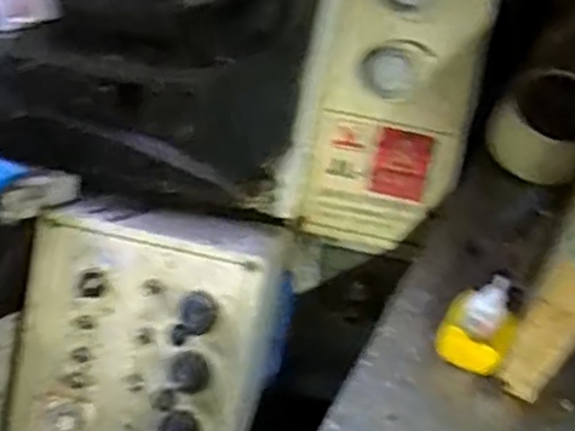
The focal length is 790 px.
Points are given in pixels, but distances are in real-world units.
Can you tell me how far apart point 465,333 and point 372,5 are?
1.293 feet

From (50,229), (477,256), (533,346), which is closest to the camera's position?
(533,346)

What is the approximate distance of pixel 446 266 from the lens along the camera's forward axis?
0.859 m

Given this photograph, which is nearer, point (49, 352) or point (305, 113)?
point (49, 352)

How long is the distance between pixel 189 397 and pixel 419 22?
490 mm

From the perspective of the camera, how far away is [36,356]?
79.2 cm

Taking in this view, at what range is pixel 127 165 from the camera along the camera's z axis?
3.096 feet

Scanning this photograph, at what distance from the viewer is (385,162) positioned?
947 millimetres

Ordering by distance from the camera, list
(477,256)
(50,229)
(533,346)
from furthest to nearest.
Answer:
(477,256) → (50,229) → (533,346)

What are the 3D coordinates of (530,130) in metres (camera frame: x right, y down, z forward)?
(0.278, -0.098, 0.893)

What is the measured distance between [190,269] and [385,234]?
0.983ft

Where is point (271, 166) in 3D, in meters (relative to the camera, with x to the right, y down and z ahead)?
(-0.018, -0.058, 0.927)

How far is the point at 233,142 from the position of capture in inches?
35.97

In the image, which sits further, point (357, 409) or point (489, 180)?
point (489, 180)

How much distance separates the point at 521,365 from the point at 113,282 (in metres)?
0.393

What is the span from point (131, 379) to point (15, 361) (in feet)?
0.466

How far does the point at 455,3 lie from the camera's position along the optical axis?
90.0cm

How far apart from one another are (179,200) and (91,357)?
23.3 centimetres

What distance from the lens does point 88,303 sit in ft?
2.537

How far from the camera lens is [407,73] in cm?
91.7

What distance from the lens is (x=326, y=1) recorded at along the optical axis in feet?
3.019

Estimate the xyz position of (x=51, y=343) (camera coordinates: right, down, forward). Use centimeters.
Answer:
(-23.3, 12.6, 78.7)

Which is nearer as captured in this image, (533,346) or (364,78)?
(533,346)
